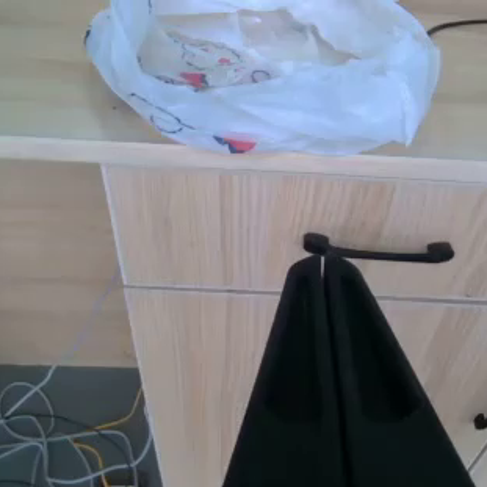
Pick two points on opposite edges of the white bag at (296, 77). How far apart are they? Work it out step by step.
Actual size ~ 23.3 cm
Opposite edges: (104, 77), (437, 77)
Apparent size = 437 - 104 = 333 px
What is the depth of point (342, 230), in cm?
42.6
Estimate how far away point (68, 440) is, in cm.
114.6
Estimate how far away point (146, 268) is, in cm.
44.3
